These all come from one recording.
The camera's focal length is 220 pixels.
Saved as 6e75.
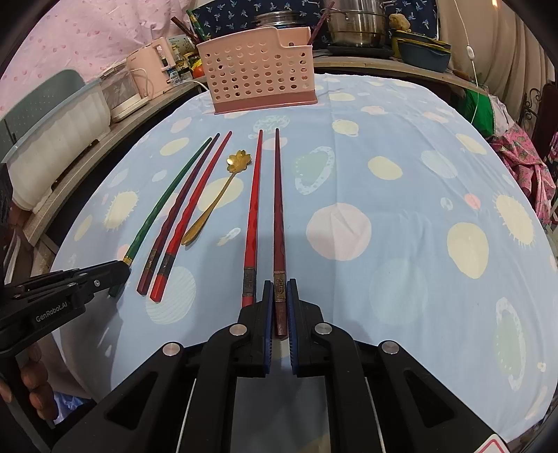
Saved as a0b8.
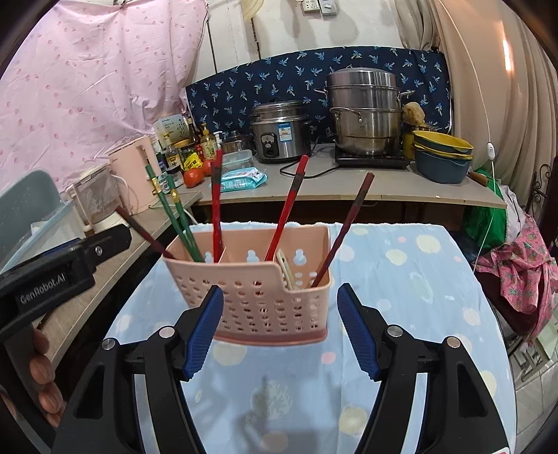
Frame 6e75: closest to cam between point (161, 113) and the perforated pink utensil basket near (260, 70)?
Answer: The perforated pink utensil basket near (260, 70).
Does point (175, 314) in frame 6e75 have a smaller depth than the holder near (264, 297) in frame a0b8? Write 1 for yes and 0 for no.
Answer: 1
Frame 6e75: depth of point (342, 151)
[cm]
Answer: 20.2 cm.
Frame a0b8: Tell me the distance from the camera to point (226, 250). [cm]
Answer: 26.5 cm.
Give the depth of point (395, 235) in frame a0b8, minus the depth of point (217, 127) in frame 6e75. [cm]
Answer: 12.9 cm.
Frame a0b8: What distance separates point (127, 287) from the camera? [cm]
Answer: 42.6 cm.
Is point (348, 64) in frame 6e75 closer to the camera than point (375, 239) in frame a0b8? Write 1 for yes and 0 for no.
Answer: 0
